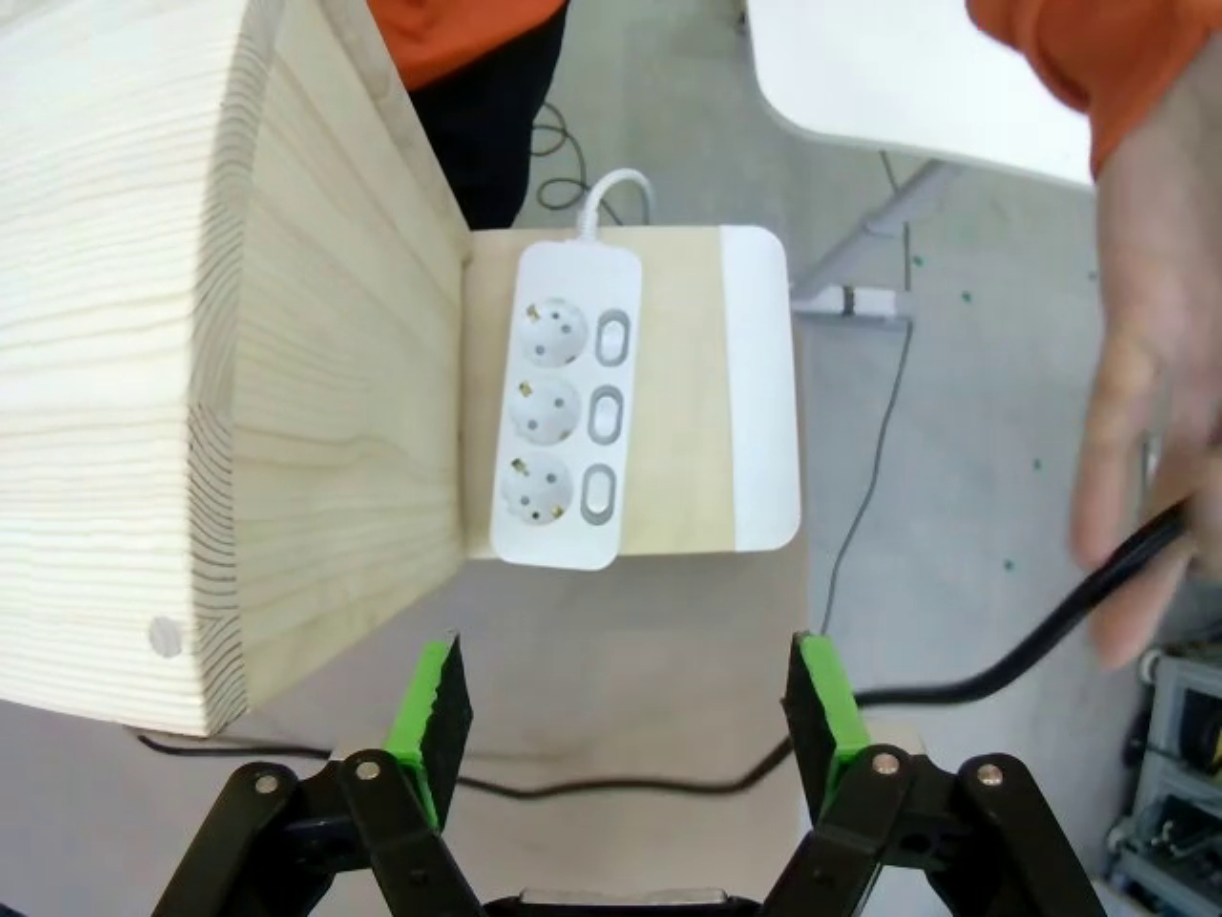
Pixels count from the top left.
Let's figure out how wide the white plastic power strip is. Measure in cm. 6.9 cm
how long the white plastic power strip is? Measure in cm. 18.1 cm
